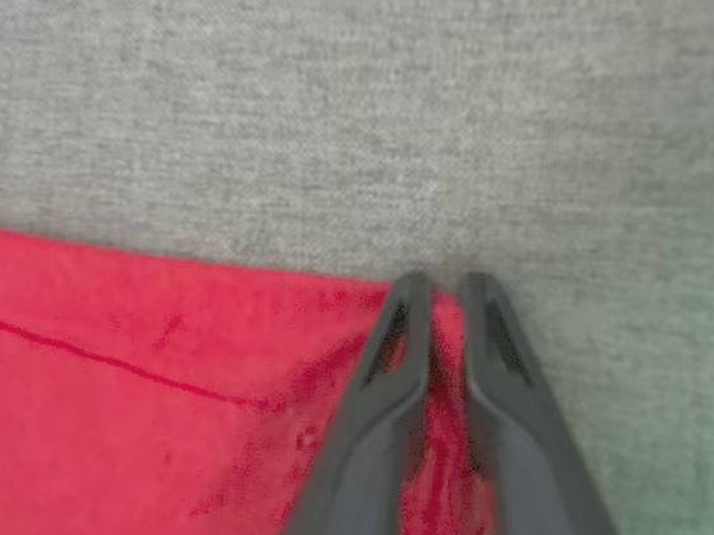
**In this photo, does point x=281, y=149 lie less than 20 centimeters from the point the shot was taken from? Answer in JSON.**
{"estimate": true}

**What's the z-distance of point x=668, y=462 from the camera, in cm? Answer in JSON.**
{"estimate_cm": 8.5}

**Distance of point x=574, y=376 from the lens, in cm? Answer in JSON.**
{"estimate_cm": 8.8}

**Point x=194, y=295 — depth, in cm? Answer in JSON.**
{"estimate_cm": 10.4}

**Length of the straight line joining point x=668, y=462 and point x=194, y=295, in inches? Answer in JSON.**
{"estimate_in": 3.0}

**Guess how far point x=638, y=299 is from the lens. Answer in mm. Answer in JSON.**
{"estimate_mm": 86}

